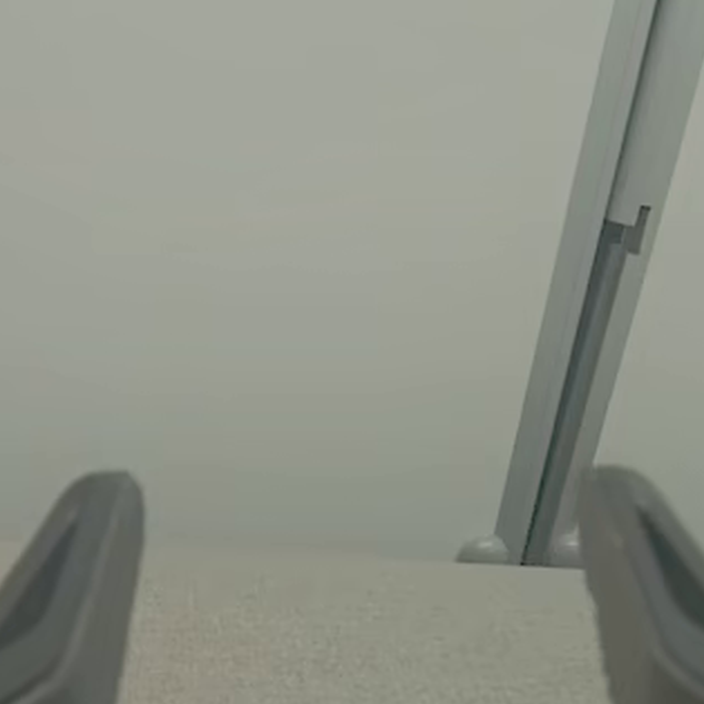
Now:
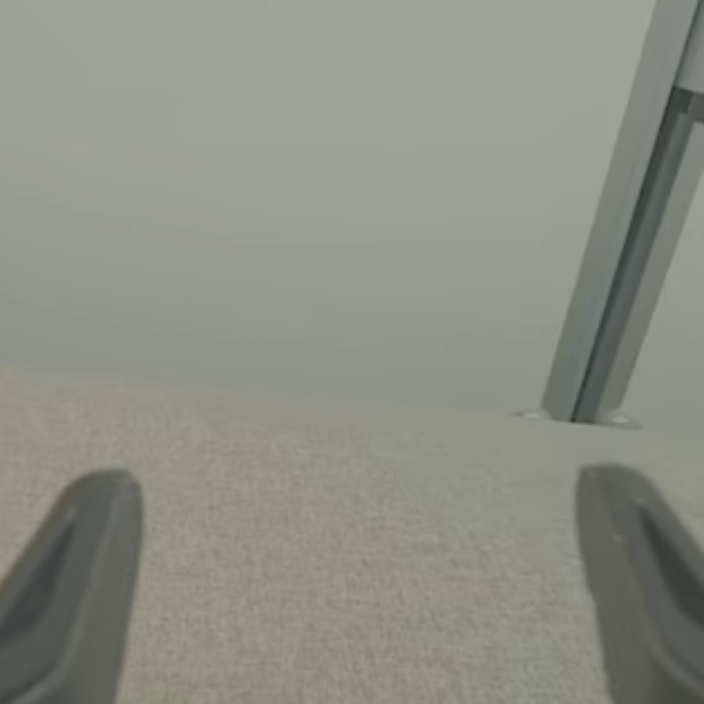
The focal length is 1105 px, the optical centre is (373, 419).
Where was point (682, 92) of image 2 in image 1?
[614, 226]
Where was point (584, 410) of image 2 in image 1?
[531, 555]
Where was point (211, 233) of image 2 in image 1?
[155, 382]
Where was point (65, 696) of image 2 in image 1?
on the gripper
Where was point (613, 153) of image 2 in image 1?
[550, 287]
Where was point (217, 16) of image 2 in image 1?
[155, 174]
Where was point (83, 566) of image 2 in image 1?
on the gripper
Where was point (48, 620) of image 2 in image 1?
on the gripper
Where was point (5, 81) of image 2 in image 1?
out of view
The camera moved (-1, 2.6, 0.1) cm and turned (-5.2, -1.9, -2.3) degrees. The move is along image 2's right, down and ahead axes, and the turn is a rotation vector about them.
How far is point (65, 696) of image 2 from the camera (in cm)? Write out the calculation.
In image 1: it moves with the camera, so can't triangulate
Estimated depth ~ 7.9 cm
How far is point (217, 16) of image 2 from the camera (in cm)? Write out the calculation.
In image 1: (155, 174)
Lens distortion: small
Without the rotation = (155, 174) rotated by (5.2, 1.9, 2.3) degrees = (200, 60)
Parallax in y = 60 - 16 = 44 px
Pixels from centre = 60 - 419 = -359 px
Depth = (focal length * move down - pixels from centre * move ahead) / parallax = (1105 * 2.6 - (-359) * 0.1) / 44 = (2873 - (-35.9)) / 44 = 2908.9 / 44 = 66.1 cm
